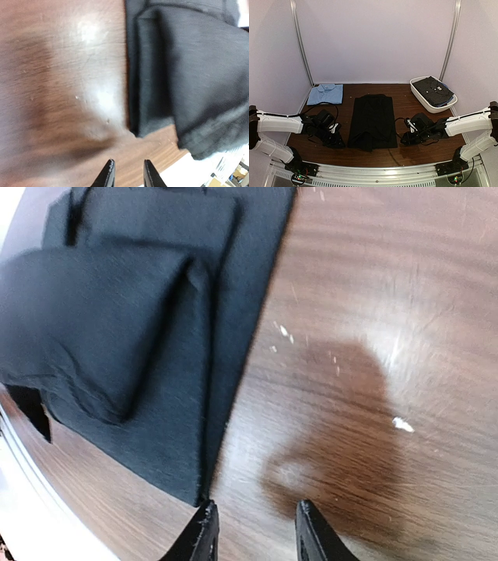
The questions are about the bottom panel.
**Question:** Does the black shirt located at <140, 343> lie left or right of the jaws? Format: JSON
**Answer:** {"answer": "left"}

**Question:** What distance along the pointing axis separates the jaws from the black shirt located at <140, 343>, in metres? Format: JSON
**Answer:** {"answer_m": 0.053}

